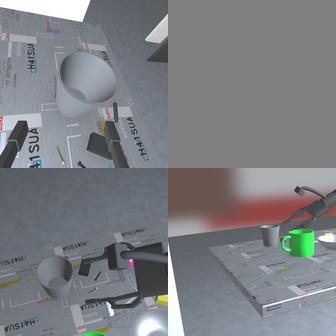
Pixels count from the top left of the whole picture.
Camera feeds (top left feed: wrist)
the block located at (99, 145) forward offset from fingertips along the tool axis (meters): 0.031
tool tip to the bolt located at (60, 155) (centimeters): 7.4
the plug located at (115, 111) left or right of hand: right
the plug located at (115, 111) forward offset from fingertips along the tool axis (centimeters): 9.7
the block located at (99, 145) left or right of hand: right
